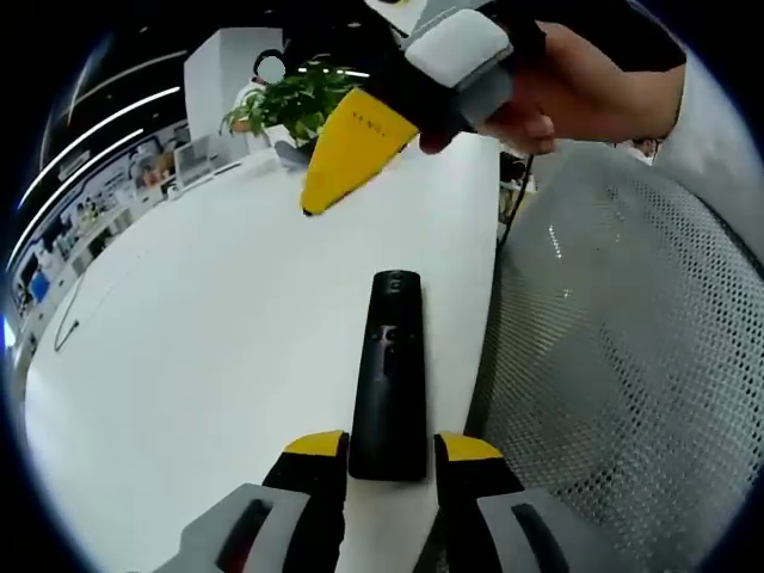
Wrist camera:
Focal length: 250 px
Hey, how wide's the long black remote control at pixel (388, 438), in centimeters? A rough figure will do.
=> approximately 3 cm
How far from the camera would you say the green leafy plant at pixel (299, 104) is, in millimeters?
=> approximately 449 mm
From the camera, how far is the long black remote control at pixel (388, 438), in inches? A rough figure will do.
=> approximately 4 in
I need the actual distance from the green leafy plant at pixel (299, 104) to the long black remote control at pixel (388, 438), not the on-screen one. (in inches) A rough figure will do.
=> approximately 28 in
